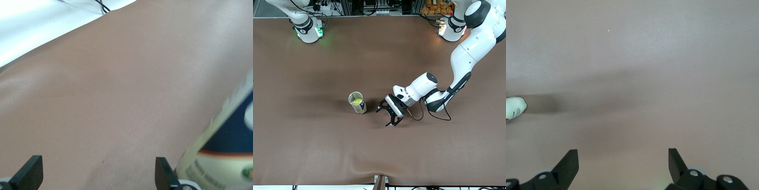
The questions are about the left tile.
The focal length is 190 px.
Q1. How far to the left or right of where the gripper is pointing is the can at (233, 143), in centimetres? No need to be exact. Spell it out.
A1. Thirteen centimetres right.

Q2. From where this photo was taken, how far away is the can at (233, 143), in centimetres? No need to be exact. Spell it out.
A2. Eighteen centimetres.

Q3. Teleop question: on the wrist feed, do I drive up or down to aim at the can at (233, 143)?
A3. Up.

